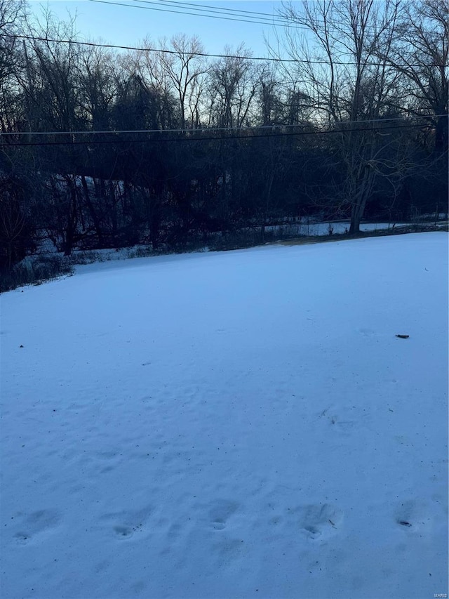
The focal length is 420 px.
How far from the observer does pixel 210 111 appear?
106 feet

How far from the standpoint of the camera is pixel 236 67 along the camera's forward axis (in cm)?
3094

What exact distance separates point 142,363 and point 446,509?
150 inches

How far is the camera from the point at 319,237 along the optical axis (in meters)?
22.9

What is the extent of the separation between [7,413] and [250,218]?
2699 centimetres

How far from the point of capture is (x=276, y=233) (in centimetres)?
2717

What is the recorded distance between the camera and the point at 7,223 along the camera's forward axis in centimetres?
1852

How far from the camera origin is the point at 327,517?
9.48 ft

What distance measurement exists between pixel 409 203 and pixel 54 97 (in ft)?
81.8

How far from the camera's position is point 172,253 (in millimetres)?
23906

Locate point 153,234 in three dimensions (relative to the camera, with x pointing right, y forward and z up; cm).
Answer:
(-459, 2719, 421)

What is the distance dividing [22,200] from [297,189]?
1842 centimetres

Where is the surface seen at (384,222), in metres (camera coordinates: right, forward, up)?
(11.26, 29.30, 5.42)

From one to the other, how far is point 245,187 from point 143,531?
94.8ft

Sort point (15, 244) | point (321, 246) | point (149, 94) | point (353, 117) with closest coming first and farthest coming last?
1. point (321, 246)
2. point (15, 244)
3. point (353, 117)
4. point (149, 94)

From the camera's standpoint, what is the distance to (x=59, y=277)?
14680 mm

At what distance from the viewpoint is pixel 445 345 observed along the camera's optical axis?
5.52 m

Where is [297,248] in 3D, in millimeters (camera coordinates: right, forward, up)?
(2905, 16531, 2002)

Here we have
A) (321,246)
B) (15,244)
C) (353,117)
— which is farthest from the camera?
(353,117)

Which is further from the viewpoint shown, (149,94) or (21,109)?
(149,94)

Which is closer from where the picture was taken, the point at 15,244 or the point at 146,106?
the point at 15,244

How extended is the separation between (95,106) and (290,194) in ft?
46.9

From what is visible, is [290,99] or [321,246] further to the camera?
[290,99]
